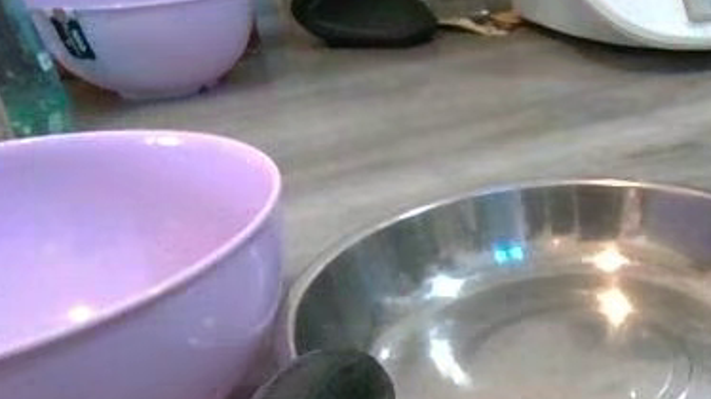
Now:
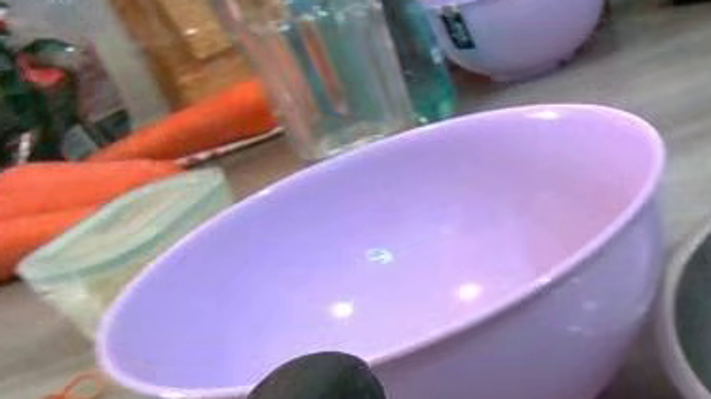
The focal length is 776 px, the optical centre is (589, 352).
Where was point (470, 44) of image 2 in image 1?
[89, 55]
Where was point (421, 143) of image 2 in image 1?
[16, 156]
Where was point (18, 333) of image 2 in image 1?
out of view
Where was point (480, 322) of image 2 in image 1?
[76, 325]
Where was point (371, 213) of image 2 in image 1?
out of view
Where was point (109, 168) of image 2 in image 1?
out of view
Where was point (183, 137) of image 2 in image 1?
out of view
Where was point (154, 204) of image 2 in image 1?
out of view
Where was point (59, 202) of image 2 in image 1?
out of view
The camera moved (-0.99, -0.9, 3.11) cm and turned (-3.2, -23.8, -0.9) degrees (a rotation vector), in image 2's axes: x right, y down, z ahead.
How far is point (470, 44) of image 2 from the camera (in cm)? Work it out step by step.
In image 1: (89, 55)
Lens distortion: small
With the camera's turn undone = (89, 55) rotated by (3.2, 23.8, 0.9) degrees = (465, 48)
Parallax in x = 465 - 470 = -5 px, too small to triangulate
Depth by eye ≈ 50.0 cm
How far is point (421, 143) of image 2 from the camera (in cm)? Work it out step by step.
In image 1: (16, 156)
Lens distortion: small
With the camera's turn undone = (16, 156) rotated by (3.2, 23.8, 0.9) degrees = (413, 143)
Parallax in x = 413 - 421 = -8 px, too small to triangulate
Depth by eye ≈ 24.1 cm
